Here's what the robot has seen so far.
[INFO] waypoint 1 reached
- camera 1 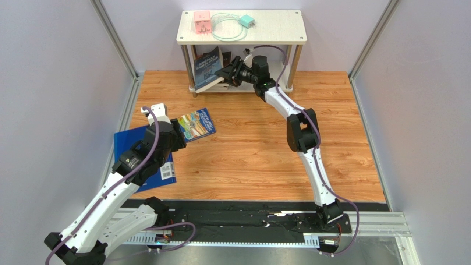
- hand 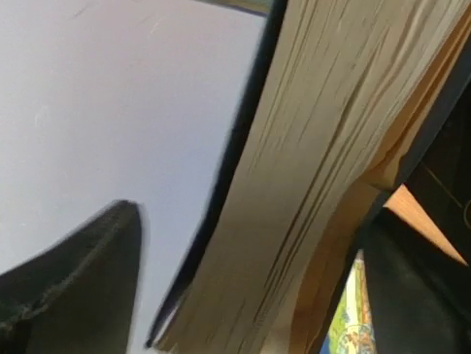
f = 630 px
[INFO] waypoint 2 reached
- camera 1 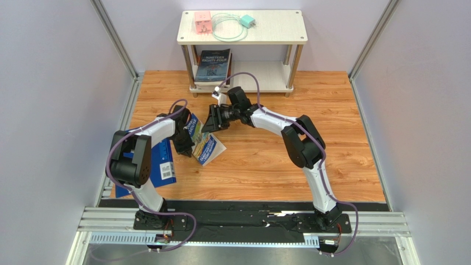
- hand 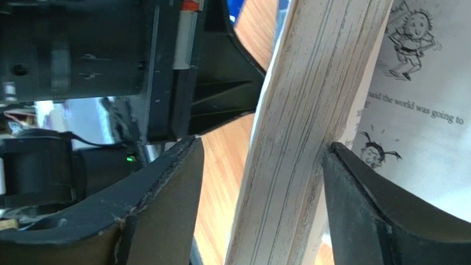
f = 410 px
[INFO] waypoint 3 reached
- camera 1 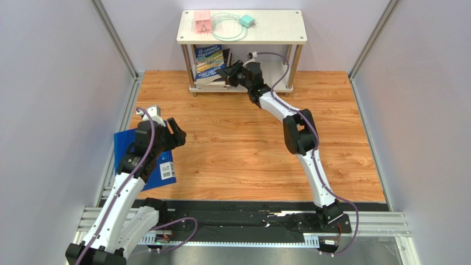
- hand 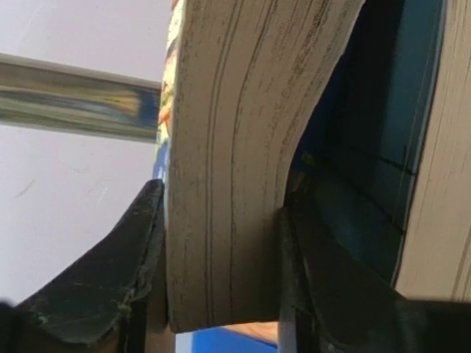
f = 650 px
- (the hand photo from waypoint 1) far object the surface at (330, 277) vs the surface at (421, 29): the surface at (330, 277)
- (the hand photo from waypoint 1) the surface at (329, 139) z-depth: 11.3 cm
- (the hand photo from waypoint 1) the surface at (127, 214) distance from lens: 13.4 cm
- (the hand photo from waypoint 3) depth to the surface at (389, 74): 12.7 cm
